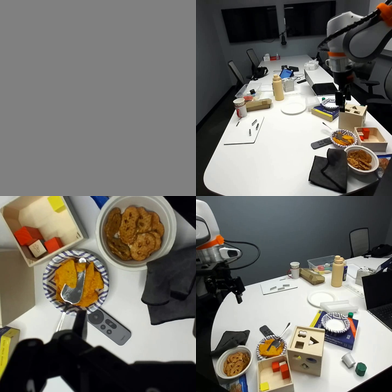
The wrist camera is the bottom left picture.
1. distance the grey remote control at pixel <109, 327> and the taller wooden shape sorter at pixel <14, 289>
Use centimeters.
Around 23.4 centimeters, point to point.
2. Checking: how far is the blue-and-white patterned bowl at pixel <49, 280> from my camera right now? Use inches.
About 18.1 inches from the camera.
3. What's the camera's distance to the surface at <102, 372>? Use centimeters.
Depth: 8.2 centimeters.
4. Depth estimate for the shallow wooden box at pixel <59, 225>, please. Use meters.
Roughly 0.455 meters from the viewpoint.
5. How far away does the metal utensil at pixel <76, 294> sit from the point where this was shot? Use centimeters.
The camera is 46.1 centimeters from the metal utensil at pixel <76, 294>.
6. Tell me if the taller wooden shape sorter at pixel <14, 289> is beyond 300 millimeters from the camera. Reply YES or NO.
YES
